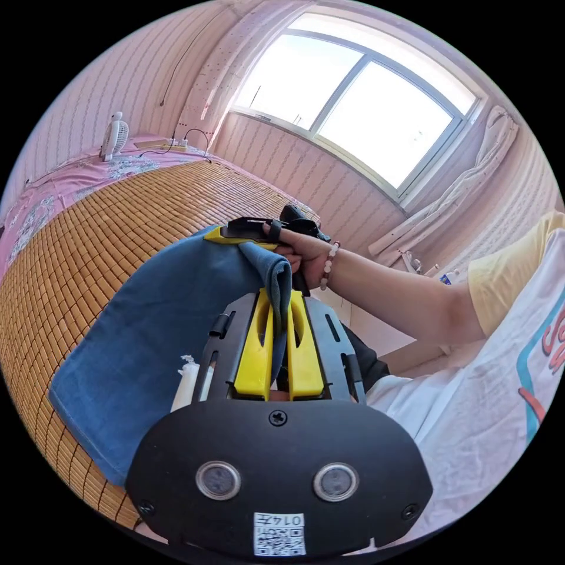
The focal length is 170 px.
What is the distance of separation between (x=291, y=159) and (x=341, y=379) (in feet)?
5.814

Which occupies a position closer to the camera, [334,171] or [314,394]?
[314,394]

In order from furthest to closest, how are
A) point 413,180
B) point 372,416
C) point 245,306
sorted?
1. point 413,180
2. point 245,306
3. point 372,416

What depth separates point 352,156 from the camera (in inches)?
50.02

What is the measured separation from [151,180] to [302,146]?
1.308 m

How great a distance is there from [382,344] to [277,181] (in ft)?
5.637

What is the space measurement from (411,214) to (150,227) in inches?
76.37

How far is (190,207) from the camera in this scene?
537mm

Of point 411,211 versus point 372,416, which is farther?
point 411,211

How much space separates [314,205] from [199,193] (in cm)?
122.0

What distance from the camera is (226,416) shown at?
45 millimetres

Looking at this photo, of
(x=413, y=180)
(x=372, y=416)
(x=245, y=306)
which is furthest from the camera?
(x=413, y=180)

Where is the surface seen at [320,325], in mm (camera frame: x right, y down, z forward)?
(20, 20, 90)

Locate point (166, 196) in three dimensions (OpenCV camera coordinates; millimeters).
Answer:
(-483, -377, 514)

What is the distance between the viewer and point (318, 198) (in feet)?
4.843

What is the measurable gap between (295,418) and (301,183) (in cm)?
176.0

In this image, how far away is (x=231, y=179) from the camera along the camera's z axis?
2.689 feet

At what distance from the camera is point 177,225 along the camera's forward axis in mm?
456

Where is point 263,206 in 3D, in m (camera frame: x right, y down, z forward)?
(-0.104, -0.413, 0.772)

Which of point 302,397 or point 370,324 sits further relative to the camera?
point 370,324

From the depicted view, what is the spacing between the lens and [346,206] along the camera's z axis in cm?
143.5

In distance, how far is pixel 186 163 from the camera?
2.470ft

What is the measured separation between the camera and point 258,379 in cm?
6.3
